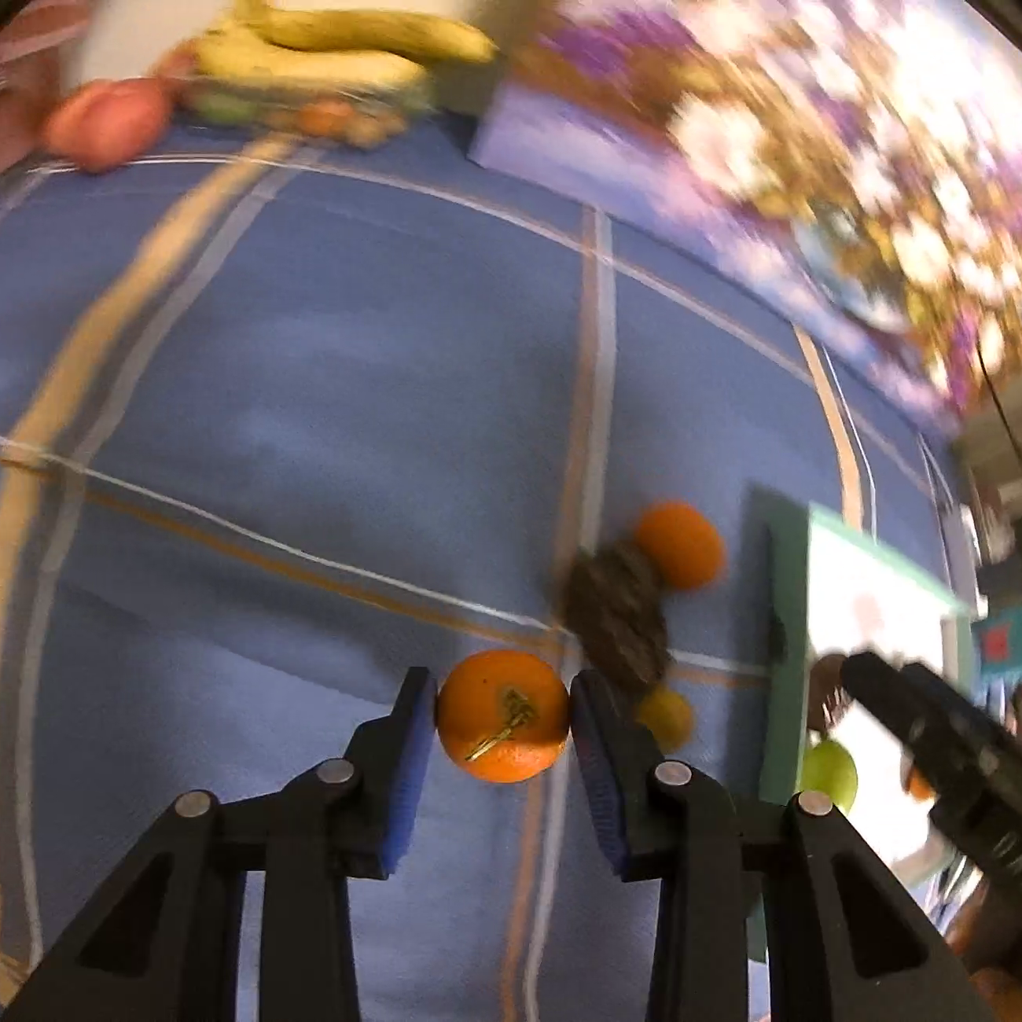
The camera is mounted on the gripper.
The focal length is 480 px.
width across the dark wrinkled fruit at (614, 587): 4 cm.
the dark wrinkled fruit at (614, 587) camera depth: 16 cm.
